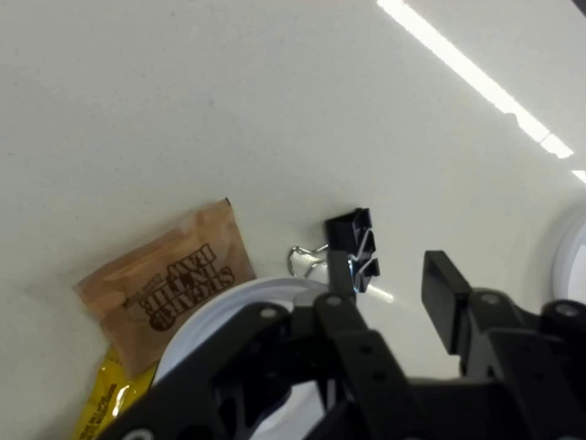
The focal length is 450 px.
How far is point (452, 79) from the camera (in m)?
0.207
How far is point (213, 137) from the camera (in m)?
0.170
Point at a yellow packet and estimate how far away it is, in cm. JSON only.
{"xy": [116, 392], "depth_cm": 16.7}
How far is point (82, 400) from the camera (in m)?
0.169
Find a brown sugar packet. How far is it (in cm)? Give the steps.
Pixel: (146, 291)
Opposite edges: (103, 330), (243, 245)
Span in the image = sqrt((243 - 103)**2 + (330 - 245)**2) = 164 px
Actual span ~ 5.8 cm
Depth = focal length * actual span / span in the image = 450 * 5.8 / 164 = 15.9 cm
